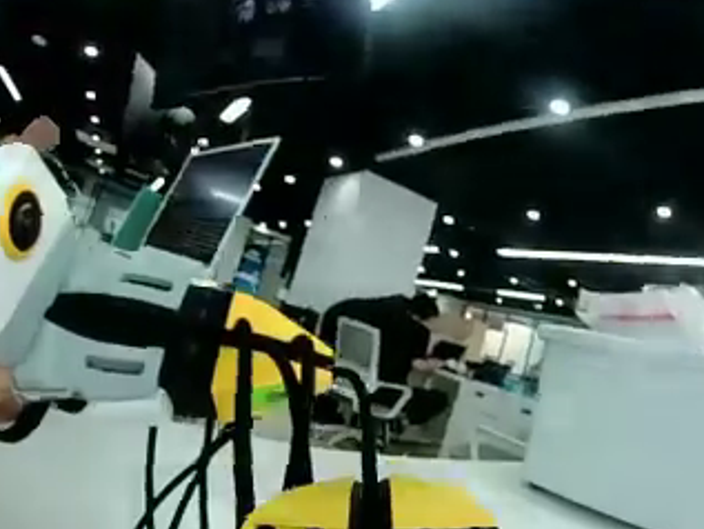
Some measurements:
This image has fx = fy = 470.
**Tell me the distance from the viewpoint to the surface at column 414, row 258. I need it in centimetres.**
566 centimetres

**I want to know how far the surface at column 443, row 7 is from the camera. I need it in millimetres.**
2693 millimetres

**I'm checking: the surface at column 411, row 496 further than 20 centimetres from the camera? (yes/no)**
no

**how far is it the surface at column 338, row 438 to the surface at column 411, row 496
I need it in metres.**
3.43 metres

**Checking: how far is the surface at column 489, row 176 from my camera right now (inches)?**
193 inches

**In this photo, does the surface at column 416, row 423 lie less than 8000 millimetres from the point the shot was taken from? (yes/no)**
yes

